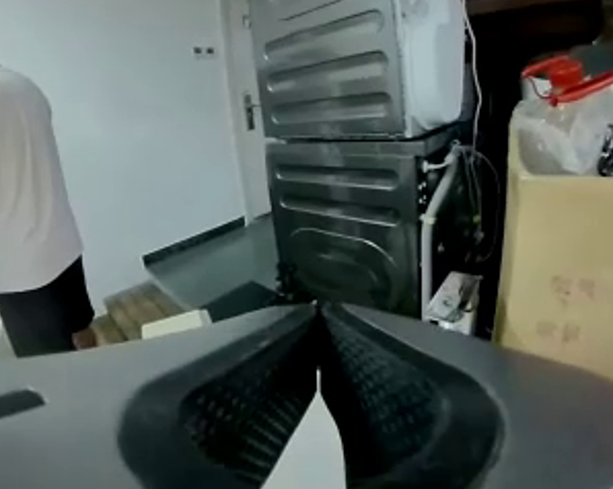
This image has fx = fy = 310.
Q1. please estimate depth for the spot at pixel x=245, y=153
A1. ~256.5 centimeters

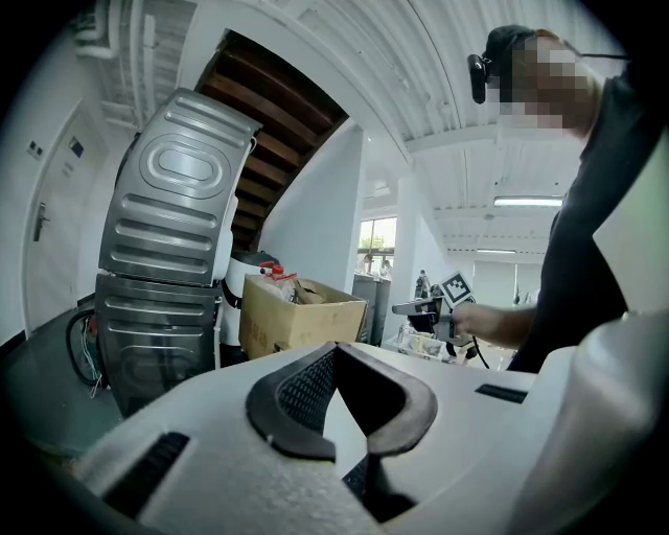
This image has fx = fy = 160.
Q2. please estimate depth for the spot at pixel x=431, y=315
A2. ~33.8 centimeters

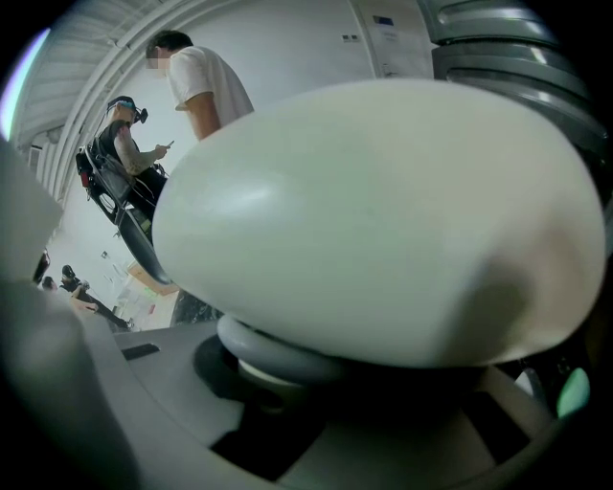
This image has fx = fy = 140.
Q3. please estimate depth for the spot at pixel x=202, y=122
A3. ~42.0 centimeters

